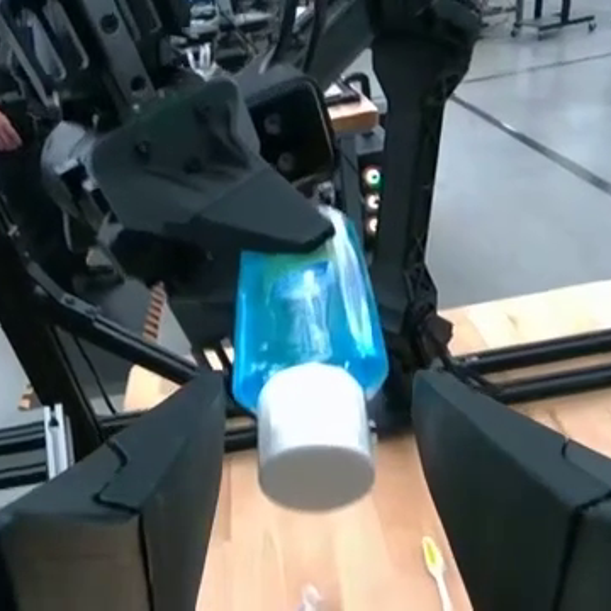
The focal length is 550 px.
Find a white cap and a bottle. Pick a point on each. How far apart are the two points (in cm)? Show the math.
White cap: at (316, 459), depth ≈ 9.6 cm
Bottle: at (313, 365), depth ≈ 11.5 cm
Difference in the image plane ≈ 1.4 cm
Depth difference = 11.5 - 9.6 = 1.9 cm
Straight-line distance = √(difference in the image plane² + depth difference²) = √(1.4² + 1.9²) = 2.4 cm
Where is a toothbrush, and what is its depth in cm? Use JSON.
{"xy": [433, 557], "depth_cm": 46.8}
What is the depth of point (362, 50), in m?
0.38
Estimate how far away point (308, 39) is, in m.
0.35
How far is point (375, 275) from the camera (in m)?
0.54
